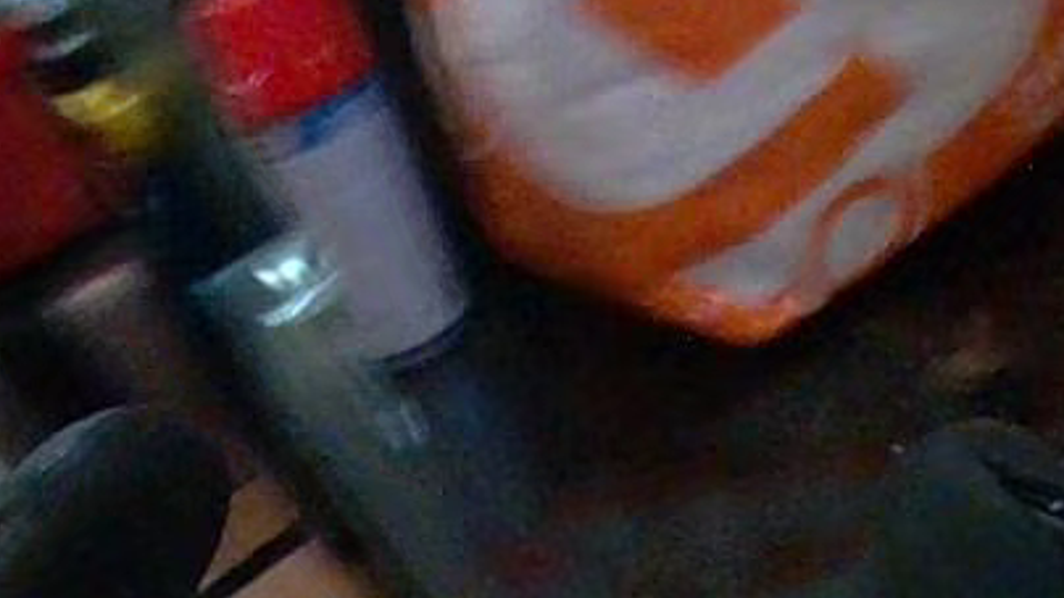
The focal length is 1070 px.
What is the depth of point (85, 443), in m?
0.086
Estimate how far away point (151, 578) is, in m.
0.086
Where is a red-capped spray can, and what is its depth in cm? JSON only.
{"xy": [280, 35], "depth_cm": 40.0}
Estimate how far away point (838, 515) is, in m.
0.373
